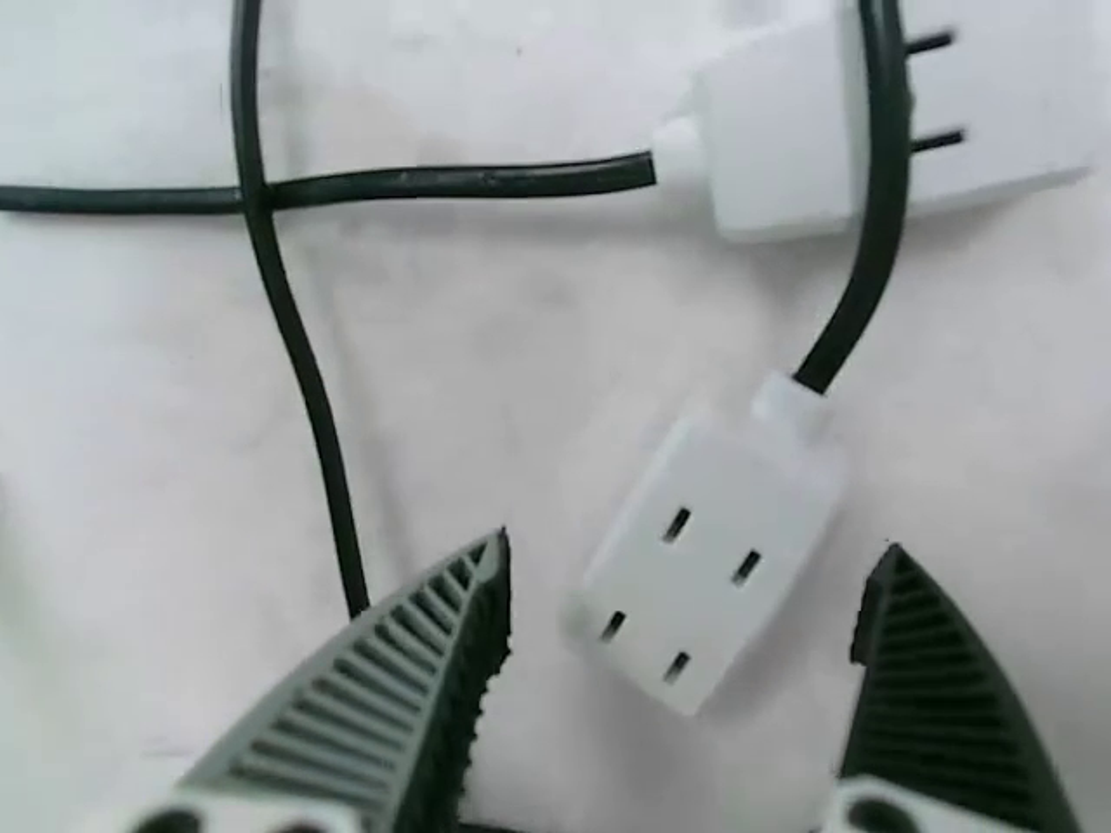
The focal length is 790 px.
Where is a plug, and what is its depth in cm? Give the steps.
Position in the image: (707, 547)
Edges: (637, 488), (794, 581)
Span in pixels = sqrt((794 - 637)**2 + (581 - 488)**2) = 182 px
True span ~ 2.9 cm
Depth = focal length * true span / span in pixels = 790 * 2.9 / 182 = 12.6 cm
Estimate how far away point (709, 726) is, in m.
0.145
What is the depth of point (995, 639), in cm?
13.3
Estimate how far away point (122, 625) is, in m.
0.156
